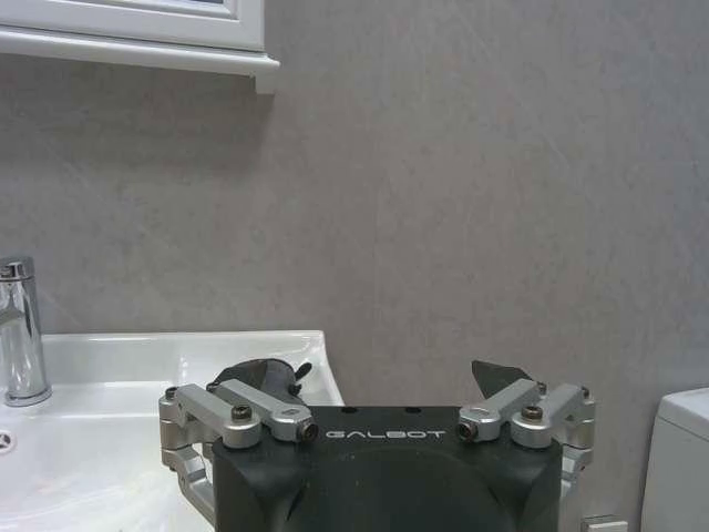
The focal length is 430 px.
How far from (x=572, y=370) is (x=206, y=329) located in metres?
0.634

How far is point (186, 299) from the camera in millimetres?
657

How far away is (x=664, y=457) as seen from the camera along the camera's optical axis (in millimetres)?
780

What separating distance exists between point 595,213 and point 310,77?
20.22 inches

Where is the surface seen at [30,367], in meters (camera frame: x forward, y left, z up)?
(0.549, 0.407, -0.125)

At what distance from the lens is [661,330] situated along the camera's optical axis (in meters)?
0.781

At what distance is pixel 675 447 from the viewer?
0.755 meters

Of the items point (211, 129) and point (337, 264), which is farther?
point (337, 264)

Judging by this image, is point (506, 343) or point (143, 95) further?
point (506, 343)

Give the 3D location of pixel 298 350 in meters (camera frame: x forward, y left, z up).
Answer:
(0.662, 0.077, -0.124)

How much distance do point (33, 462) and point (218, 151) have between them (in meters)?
0.458

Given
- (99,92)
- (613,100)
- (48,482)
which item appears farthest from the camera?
(613,100)

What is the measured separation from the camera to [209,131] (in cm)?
61.5

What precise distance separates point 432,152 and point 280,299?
329 mm

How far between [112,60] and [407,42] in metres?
0.391

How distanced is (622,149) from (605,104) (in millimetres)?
79

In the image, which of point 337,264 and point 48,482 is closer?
point 48,482

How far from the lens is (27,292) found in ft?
1.740

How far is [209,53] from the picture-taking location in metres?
0.493

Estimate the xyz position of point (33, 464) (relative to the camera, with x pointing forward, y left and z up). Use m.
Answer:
(0.515, 0.377, -0.234)

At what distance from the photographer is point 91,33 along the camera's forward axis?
469 mm

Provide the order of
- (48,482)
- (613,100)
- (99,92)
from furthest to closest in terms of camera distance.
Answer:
(613,100) > (99,92) > (48,482)

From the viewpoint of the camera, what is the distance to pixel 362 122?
0.639m
